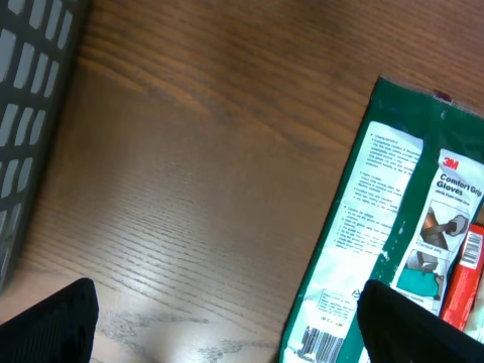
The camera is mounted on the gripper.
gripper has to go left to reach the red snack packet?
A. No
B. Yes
A. No
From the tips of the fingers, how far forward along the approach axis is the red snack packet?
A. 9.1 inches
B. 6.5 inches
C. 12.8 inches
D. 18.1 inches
B. 6.5 inches
